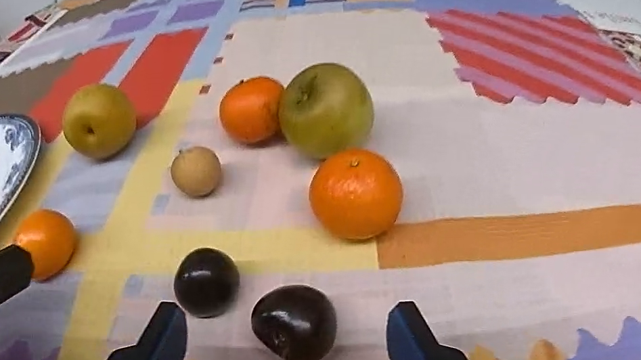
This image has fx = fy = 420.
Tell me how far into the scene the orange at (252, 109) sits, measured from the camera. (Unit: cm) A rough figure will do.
22 centimeters
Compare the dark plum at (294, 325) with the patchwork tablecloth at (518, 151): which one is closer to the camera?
the dark plum
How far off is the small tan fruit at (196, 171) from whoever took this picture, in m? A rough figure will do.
0.21 meters
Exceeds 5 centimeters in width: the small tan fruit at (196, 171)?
no
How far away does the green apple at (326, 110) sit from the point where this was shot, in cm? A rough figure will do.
20 centimeters
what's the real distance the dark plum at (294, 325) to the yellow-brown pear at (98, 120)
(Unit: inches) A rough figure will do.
7 inches
